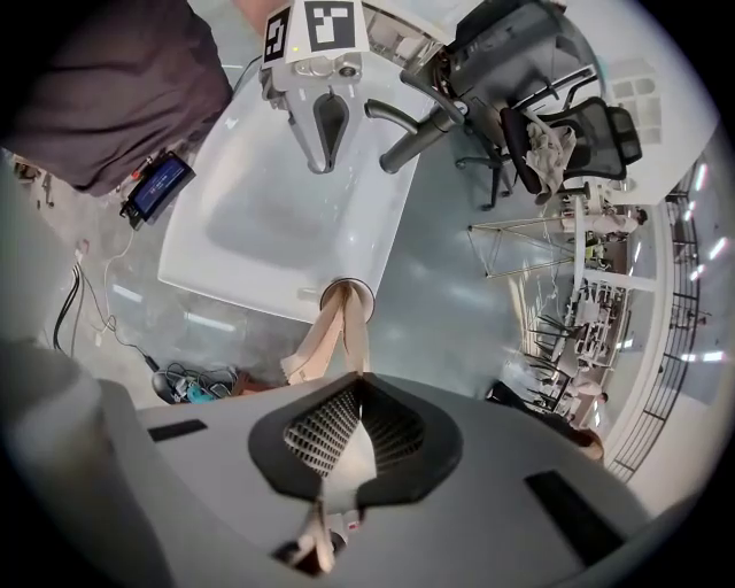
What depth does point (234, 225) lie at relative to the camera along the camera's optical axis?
243 mm

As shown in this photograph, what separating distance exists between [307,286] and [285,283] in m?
0.039

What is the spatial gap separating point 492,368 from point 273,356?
2.030 meters

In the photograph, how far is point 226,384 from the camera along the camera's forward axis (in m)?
0.885

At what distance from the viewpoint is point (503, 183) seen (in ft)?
3.527

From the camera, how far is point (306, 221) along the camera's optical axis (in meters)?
0.285

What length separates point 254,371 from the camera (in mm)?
975

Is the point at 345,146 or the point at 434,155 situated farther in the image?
the point at 434,155

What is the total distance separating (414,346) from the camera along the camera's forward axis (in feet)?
3.484

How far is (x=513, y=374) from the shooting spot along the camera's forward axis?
180.3cm

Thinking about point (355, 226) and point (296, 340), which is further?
point (296, 340)

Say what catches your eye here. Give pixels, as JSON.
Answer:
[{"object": "toothbrush", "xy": [356, 331]}]

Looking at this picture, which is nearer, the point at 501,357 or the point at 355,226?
the point at 355,226

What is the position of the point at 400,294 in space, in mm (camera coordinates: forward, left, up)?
(964, -202, -29)

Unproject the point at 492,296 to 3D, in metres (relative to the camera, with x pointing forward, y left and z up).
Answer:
(1.265, -1.070, -0.062)

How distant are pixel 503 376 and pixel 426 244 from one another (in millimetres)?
2016

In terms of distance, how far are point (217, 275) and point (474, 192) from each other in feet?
4.835

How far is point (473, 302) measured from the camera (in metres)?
1.187
